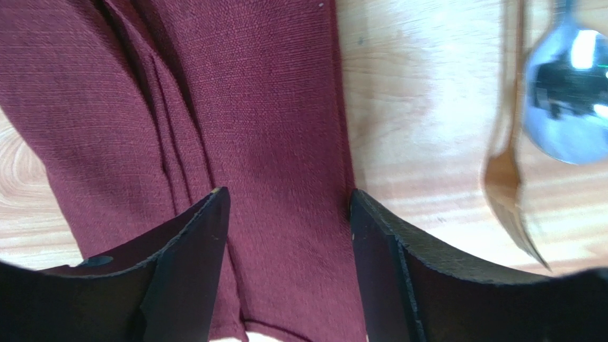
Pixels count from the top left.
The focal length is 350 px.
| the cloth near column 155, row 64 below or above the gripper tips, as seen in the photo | Above |
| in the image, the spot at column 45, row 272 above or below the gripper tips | Below |
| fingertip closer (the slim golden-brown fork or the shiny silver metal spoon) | The slim golden-brown fork |
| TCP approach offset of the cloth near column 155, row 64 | 4.6cm |
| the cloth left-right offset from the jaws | Left by 6.0cm |
